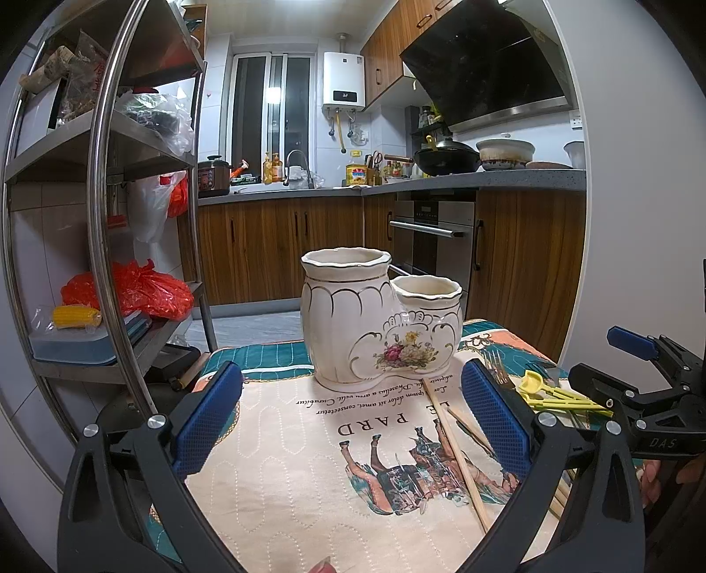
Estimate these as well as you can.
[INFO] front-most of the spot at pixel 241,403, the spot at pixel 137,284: spot at pixel 241,403
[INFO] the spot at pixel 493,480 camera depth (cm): 14.1
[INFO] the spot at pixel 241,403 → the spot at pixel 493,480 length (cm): 23.2
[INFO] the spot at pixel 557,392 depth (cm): 20.1
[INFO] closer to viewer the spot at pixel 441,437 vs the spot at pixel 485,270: spot at pixel 441,437
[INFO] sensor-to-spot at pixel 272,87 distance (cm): 181.9
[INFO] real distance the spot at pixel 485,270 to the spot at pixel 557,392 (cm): 56.3
